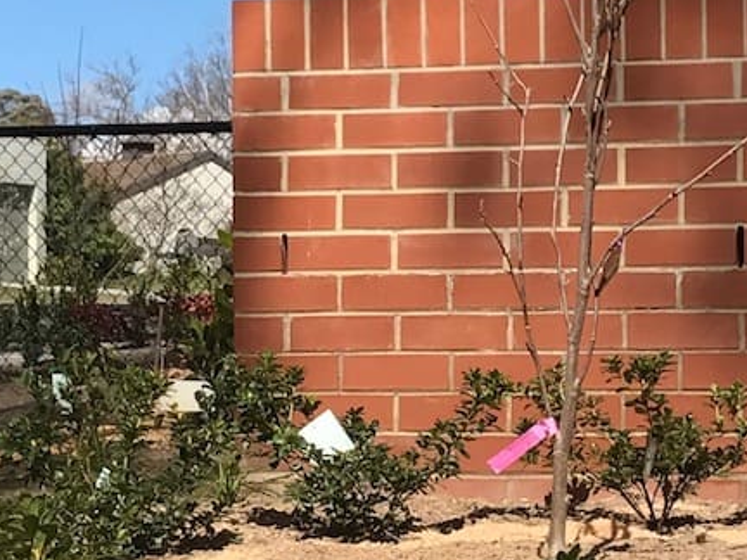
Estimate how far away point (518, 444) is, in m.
4.824
